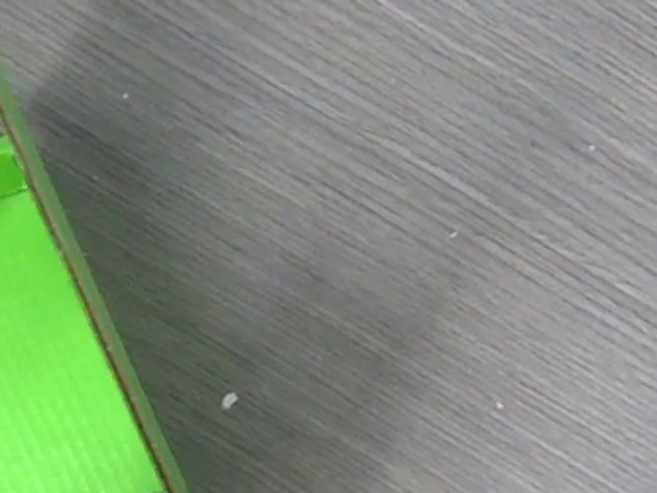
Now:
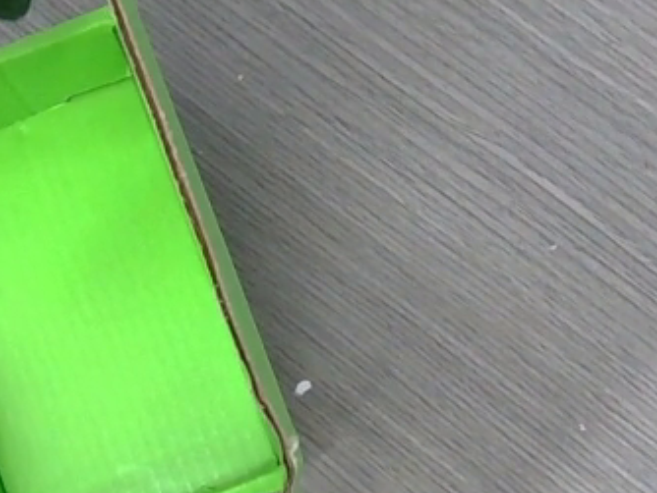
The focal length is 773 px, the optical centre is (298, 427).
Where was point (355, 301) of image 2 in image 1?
[268, 310]
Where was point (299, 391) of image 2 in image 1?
[226, 405]
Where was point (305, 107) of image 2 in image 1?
[195, 120]
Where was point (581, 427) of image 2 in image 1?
[498, 405]
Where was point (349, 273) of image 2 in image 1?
[259, 283]
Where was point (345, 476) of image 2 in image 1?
[281, 480]
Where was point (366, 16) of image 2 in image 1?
[244, 20]
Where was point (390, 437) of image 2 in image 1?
[319, 437]
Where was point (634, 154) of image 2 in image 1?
[521, 134]
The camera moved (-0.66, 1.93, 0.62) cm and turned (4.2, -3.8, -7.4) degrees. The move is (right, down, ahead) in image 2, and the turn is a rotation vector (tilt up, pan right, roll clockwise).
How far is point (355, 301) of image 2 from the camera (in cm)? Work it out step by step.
Same point in image 1: (268, 310)
Lens distortion: small
With the camera's turn undone = (268, 310) rotated by (-4.2, 3.8, 7.4) degrees = (331, 368)
Parallax in y = 368 − 301 = 67 px
Pixels from centre = 368 − 427 = -59 px
Depth = (focal length × move down − pixels from centre × move ahead) / parallax = (773 × 1.93 − (-59) × 0.62) / 67 = (1491.89 − (-36.58)) / 67 = 1528.47 / 67 = 22.8 cm
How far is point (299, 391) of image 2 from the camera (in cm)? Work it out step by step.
Same point in image 1: (226, 405)
Lens distortion: small
With the camera's turn undone = (226, 405) rotated by (-4.2, 3.8, 7.4) degrees = (277, 456)
Parallax in y = 456 − 391 = 65 px
Pixels from centre = 456 − 427 = 29 px
Depth = (focal length × move down − pixels from centre × move ahead) / parallax = (773 × 1.93 − 29 × 0.62) / 65 = (1491.89 − 17.98) / 65 = 1473.91 / 65 = 22.7 cm
